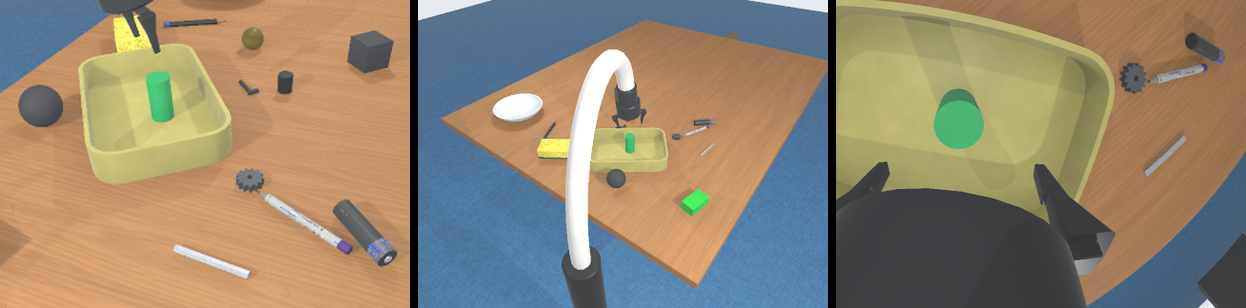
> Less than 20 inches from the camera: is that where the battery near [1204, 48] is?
yes
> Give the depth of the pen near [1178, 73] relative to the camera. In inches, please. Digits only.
10.0
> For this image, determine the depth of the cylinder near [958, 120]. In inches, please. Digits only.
5.7
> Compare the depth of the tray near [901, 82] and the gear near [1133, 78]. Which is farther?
gear
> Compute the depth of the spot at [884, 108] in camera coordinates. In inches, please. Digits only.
7.0
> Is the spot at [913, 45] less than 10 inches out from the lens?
yes
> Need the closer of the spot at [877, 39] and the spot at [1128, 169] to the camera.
spot at [877, 39]
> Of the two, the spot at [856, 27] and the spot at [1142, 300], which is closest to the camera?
spot at [856, 27]
